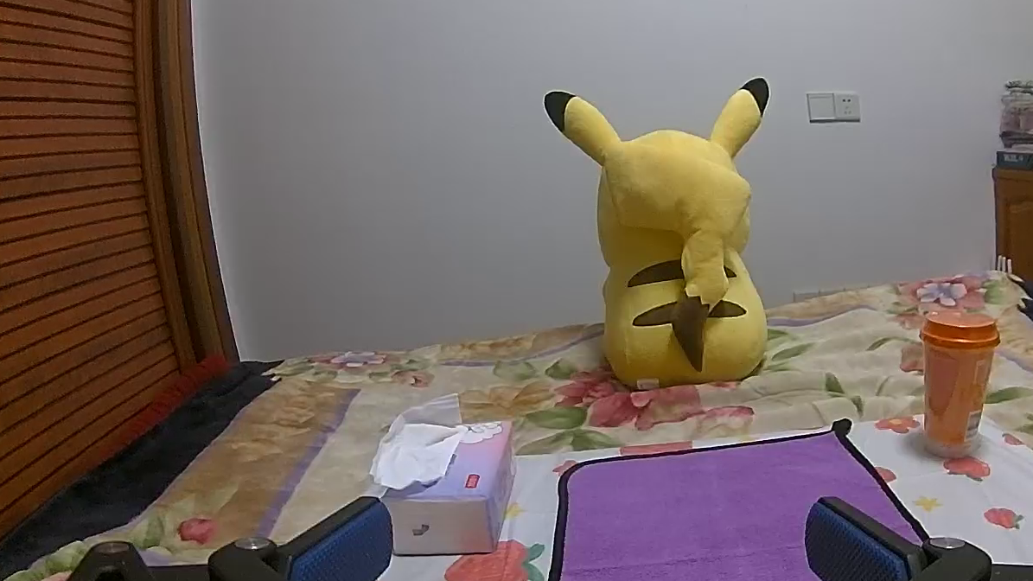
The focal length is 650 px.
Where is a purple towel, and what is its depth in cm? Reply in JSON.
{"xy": [695, 533], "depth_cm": 50.3}
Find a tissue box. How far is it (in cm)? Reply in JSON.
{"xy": [455, 513], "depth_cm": 49.7}
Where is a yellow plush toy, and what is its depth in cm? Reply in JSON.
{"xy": [685, 315], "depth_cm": 83.3}
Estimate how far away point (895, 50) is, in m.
1.709
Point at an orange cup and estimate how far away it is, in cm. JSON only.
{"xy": [959, 342], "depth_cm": 53.3}
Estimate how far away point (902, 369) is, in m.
0.855
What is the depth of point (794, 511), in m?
0.519
